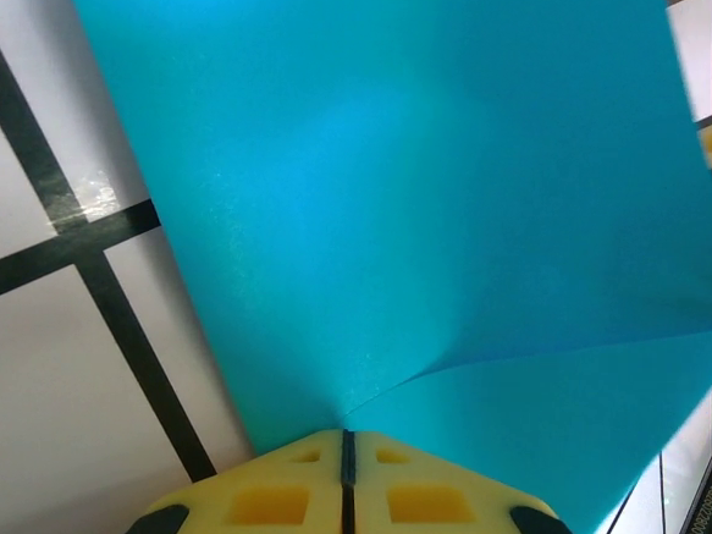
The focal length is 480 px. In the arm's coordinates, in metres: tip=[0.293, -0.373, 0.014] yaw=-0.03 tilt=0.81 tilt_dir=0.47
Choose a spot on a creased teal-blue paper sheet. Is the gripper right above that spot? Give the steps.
Creased teal-blue paper sheet: at (435, 194)
Where the gripper would land: (334, 446)
Gap right in the image ~ 0.028 m
Gap up in the image ~ 0.051 m
Image right, in the arm's axes = (cos(yaw), sin(yaw)) = (cos(-0.03), sin(-0.03)) = (1.000, -0.030)
Image up, in the arm's axes = (-sin(yaw), cos(yaw)) = (0.030, 1.000)
Move = gap right * image right + gap up * image up = 0.028 * (1.000, -0.030) + 0.051 * (0.030, 1.000) = (0.030, 0.050) m
New position = tip + move = (0.293, -0.373) + (0.030, 0.050) = (0.323, -0.323) m
Length of the move = sqrt(0.030**2 + 0.050**2) = 0.058 m
Lined up (within 0.02 m)? 0.058 >= 0.02, so no
